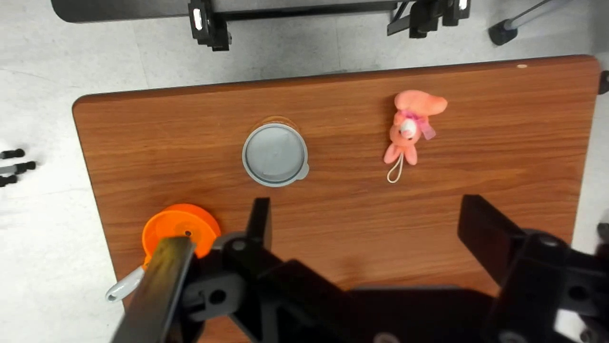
i need the depth for the toy at <406, 133>
Tell me briefly.

Estimated at 37.8 centimetres.

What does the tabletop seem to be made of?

Wood, or a wood-look laminate

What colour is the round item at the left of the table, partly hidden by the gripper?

It is bright orange.

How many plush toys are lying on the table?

There is one plush toy on the table.

The spot at <162, 286> and the table at <185, 143>: which of them is farther from the lens? Tell me briefly.

That would be the table at <185, 143>.

Which is more close to camera, the spot at <352, 23> or the spot at <421, 158>? Tell me briefly.

It looks like the spot at <421, 158> is nearer.

